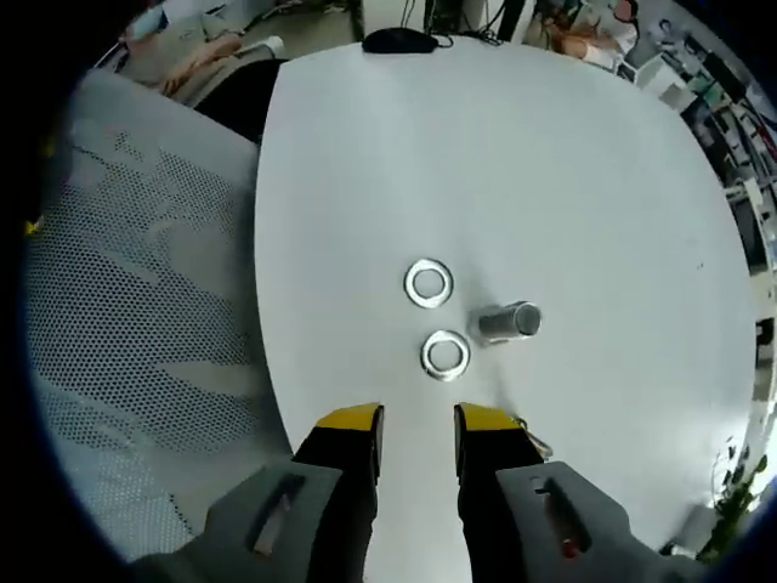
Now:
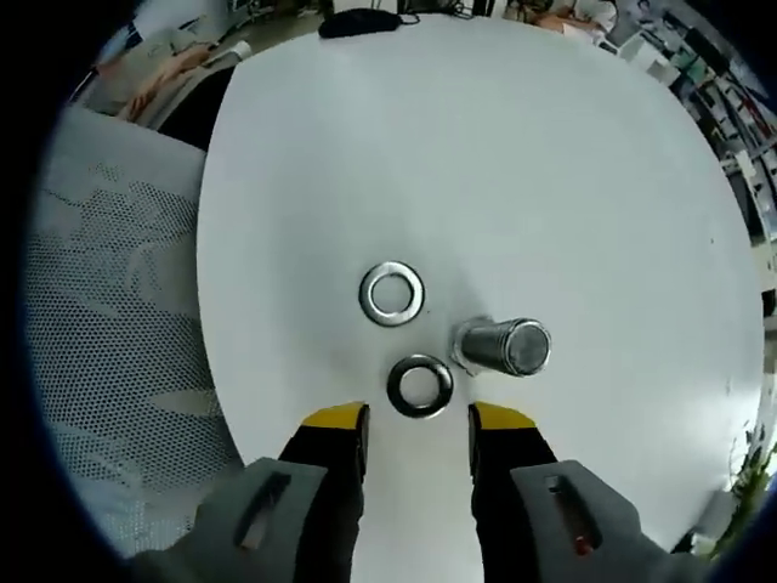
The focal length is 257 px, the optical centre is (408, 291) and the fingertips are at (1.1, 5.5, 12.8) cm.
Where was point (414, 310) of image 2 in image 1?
[444, 297]
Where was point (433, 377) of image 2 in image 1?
[455, 348]
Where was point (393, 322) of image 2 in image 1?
[428, 305]
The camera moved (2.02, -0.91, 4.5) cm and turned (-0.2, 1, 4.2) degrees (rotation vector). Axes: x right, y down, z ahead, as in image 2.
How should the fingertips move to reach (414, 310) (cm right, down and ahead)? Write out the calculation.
Same point in image 1: (444, 297)
Lens distortion: small
Without the rotation = (444, 297) rotated by (0.2, -1, -4.2) degrees = (440, 294)
Disparity in x = 440 - 414 = 26 px
Pixels from centre = 440 - 408 = 32 px
Depth = (focal length * move right - pixels from centre * move ahead) / disparity = (257 * 2.02 - 32 * 4.5) / 26 = (519.14 - 144) / 26 = 375.14 / 26 = 14.4 cm
Right of the camera = (x - centre x) * depth / focal length = (414 - 408) * 14.4 / 257 = 0.3 cm
Down from the camera = (y - centre y) * depth / focal length = (310 - 291) * 14.4 / 257 = 1.1 cm
From the fingertips = (right, down, depth) - fingertips = (0.3, 1.1, 14.4) - (1.1, 5.5, 12.8) = (-0.8, -4.4, 1.6) cm
Would closing now pinch that exact spot? no
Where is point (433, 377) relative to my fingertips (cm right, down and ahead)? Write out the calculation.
Same point in image 1: (455, 348)
Lens distortion: small
Without the rotation = (455, 348) rotated by (0.2, -1, -4.2) degrees = (454, 343)
Disparity in y = 343 - 377 = -34 px
Pixels from centre = 343 - 291 = 52 px
Depth = (focal length * move down - pixels from centre * move ahead) / disparity = (257 * (-0.91) - 52 * 4.5) / (-34) = (-233.87 - 234) / (-34) = -467.87 / (-34) = 13.8 cm
Right of the camera: about 1.4 cm
Down from the camera: about 4.8 cm
From the fingertips = (right, down, depth) - fingertips = (1.4, 4.8, 13.8) - (1.1, 5.5, 12.8) = (0.3, -0.7, 1.0) cm
Would closing now pinch that exact spot? maybe
